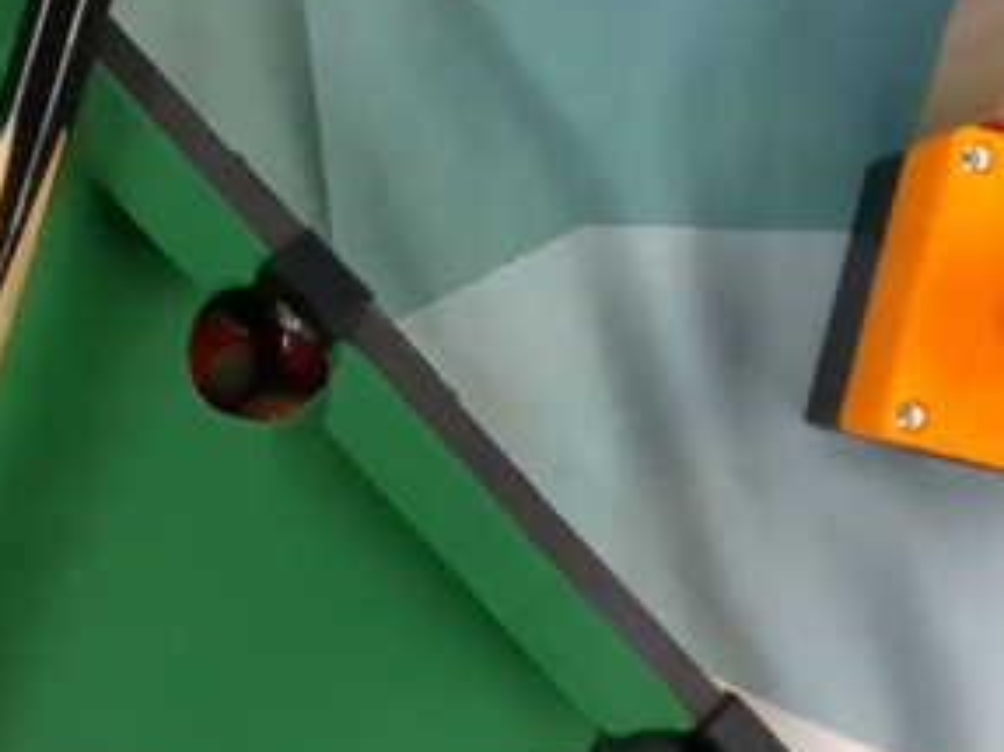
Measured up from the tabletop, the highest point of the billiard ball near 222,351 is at 42 millimeters.
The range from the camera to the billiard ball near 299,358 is 409 millimeters.
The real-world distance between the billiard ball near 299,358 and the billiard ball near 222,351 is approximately 20 millimeters.
